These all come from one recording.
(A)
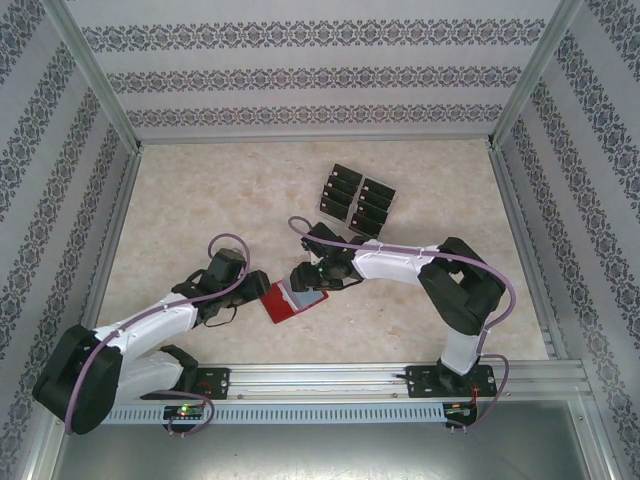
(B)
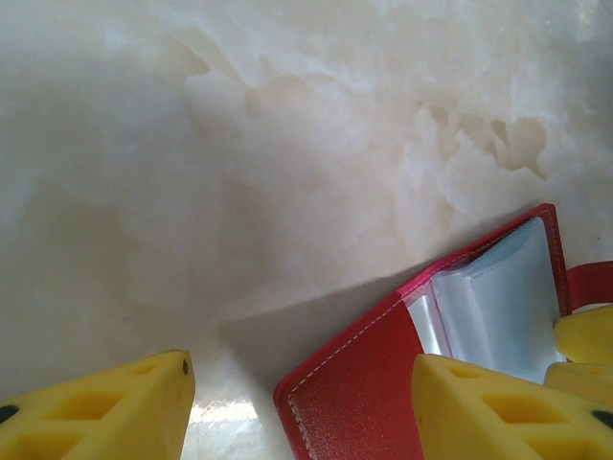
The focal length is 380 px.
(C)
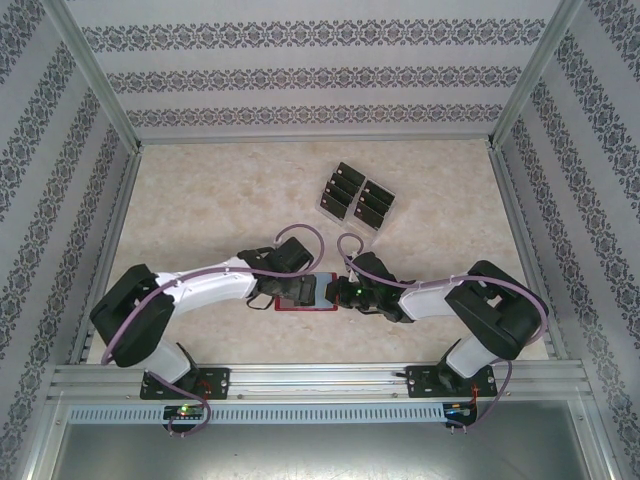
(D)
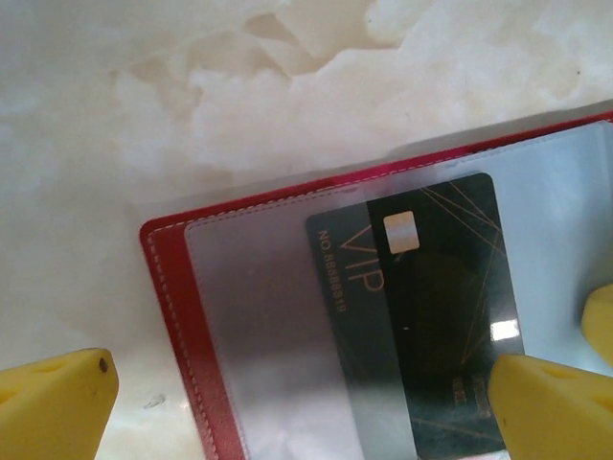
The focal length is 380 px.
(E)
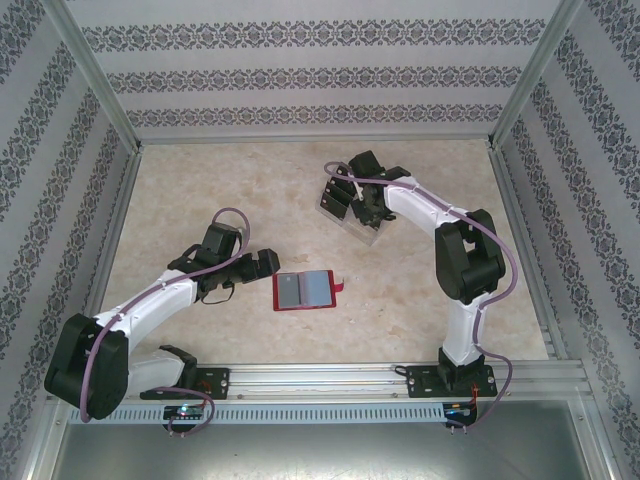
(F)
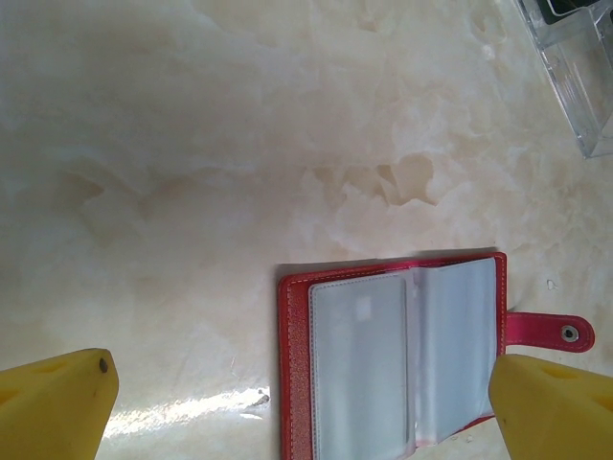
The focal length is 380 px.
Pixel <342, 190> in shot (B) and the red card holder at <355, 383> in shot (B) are 6.4 centimeters apart.
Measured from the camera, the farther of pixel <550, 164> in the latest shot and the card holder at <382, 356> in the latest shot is pixel <550, 164> in the latest shot.
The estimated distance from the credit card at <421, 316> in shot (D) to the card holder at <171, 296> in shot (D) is 7.5 centimeters.
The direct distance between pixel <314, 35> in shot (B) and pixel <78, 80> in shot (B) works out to 7.1 centimeters.
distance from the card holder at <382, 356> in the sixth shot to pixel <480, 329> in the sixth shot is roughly 7.7 centimeters
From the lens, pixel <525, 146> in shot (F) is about 24.8 centimeters away.
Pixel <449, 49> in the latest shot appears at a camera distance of 20.8 centimeters.
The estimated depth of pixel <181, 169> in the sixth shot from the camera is 14.0 centimeters.
